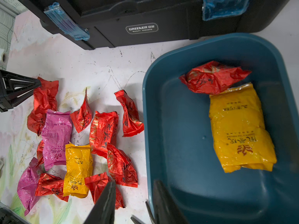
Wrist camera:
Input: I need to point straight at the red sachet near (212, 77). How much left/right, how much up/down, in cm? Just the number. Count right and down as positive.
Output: 11.4, -4.7
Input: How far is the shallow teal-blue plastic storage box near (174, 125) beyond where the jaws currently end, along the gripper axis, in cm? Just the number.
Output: 14.7
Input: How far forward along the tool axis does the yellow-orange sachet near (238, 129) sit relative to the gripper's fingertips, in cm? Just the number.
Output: 8.7
